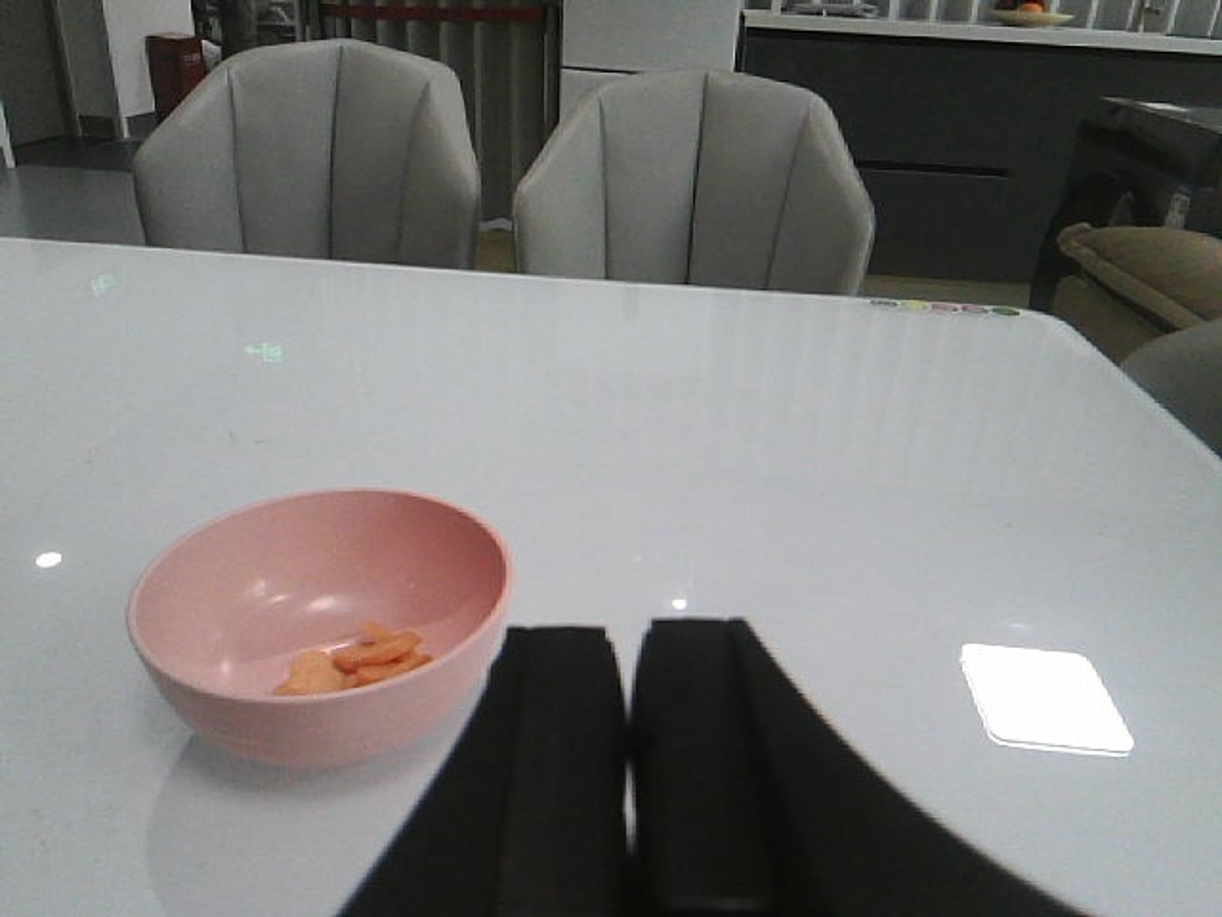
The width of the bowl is 0.13 m.
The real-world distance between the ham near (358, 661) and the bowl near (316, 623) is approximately 0.03 m.
